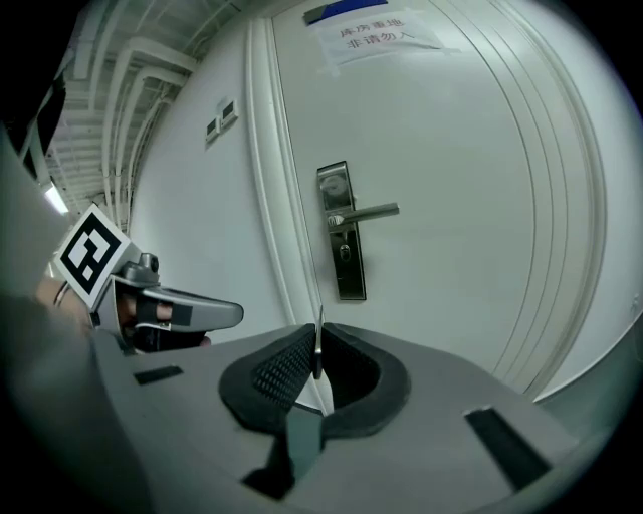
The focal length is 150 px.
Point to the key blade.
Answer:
(318, 342)

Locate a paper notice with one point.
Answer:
(377,31)

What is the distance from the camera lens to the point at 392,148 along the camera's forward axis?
0.261m

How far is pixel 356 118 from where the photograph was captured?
0.268 m

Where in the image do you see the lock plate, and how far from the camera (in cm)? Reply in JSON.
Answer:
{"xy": [342, 232], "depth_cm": 33.7}

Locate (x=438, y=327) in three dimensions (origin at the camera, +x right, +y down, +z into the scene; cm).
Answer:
(29.2, 18.8, 30.3)

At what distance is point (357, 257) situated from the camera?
336 mm

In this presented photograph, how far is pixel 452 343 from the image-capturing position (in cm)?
29.3

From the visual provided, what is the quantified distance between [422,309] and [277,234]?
41.0 cm

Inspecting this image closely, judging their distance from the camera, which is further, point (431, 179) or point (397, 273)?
point (397, 273)

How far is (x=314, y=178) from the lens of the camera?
1.117ft

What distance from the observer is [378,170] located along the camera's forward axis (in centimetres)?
28.4

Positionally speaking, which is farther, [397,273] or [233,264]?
[233,264]

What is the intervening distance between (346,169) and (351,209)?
0.089m

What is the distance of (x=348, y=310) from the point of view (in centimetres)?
39.0

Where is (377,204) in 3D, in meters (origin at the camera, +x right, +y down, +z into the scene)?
(0.117, -0.103, 0.303)

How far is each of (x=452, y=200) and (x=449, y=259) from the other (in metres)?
0.123

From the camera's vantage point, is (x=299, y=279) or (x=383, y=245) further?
(x=299, y=279)

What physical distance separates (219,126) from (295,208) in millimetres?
473

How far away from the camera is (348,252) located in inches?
13.50
